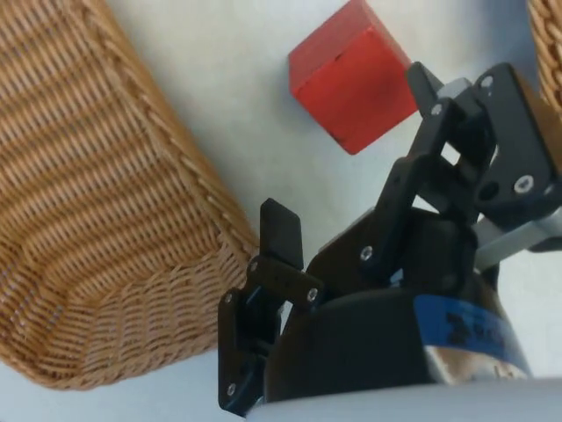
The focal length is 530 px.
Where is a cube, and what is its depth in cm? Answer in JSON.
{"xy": [351, 76], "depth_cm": 24.9}
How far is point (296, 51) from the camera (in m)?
0.289
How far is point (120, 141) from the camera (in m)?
0.319
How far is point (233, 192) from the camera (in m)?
0.353
